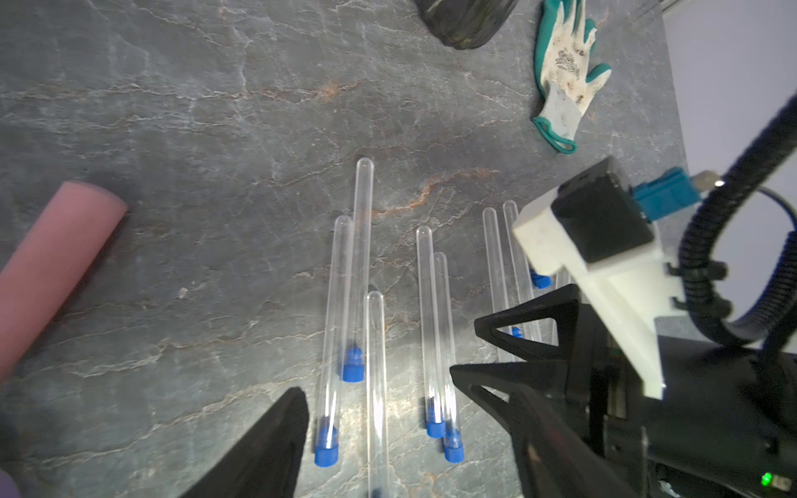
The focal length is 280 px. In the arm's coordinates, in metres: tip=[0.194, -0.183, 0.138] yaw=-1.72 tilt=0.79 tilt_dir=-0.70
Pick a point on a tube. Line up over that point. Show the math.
Tube: pixel (328, 412)
Going straight down, the gripper lands at: (322, 349)
Offset right in the picture ≈ 0.006 m
Offset up in the picture ≈ -0.041 m
Picture right, in the arm's axes = (cos(yaw), sin(yaw)) = (cos(-1.72), sin(-1.72)) = (-0.149, -0.989)
Picture up, in the arm's axes = (-sin(yaw), cos(yaw)) = (0.989, -0.149)
Move = offset right × picture right + offset up × picture up = 0.006 × (-0.149, -0.989) + (-0.041) × (0.989, -0.149) = (-0.041, 0.000) m
New position = tip + move = (0.194, -0.183) + (-0.041, 0.000) = (0.153, -0.183) m
Length of the move = √((-0.041)² + 0.000²) = 0.041 m
Lined up before the move (within 0.02 m)? 0.041 ≥ 0.02, so no
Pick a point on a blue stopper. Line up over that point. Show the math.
Blue stopper: pixel (355, 365)
Going straight down, the gripper lands at: (322, 349)
Offset right in the picture ≈ 0.022 m
Offset up in the picture ≈ -0.011 m
Picture right, in the arm's axes = (cos(yaw), sin(yaw)) = (cos(-1.72), sin(-1.72)) = (-0.149, -0.989)
Picture up, in the arm's axes = (-sin(yaw), cos(yaw)) = (0.989, -0.149)
Move = offset right × picture right + offset up × picture up = 0.022 × (-0.149, -0.989) + (-0.011) × (0.989, -0.149) = (-0.014, -0.020) m
New position = tip + move = (0.194, -0.183) + (-0.014, -0.020) = (0.180, -0.203) m
Length of the move = √((-0.014)² + (-0.020)²) = 0.024 m
Lined up before the move (within 0.02 m)? 0.024 ≥ 0.02, so no
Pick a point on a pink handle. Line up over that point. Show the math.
Pink handle: pixel (76, 223)
Going straight down, the gripper lands at: (322, 349)
Offset right in the picture ≈ -0.128 m
Offset up in the picture ≈ 0.068 m
Picture right, in the arm's axes = (cos(yaw), sin(yaw)) = (cos(-1.72), sin(-1.72)) = (-0.149, -0.989)
Picture up, in the arm's axes = (-sin(yaw), cos(yaw)) = (0.989, -0.149)
Move = offset right × picture right + offset up × picture up = -0.128 × (-0.149, -0.989) + 0.068 × (0.989, -0.149) = (0.086, 0.116) m
New position = tip + move = (0.194, -0.183) + (0.086, 0.116) = (0.280, -0.067) m
Length of the move = √(0.086² + 0.116²) = 0.144 m
Lined up before the move (within 0.02 m)? 0.144 ≥ 0.02, so no
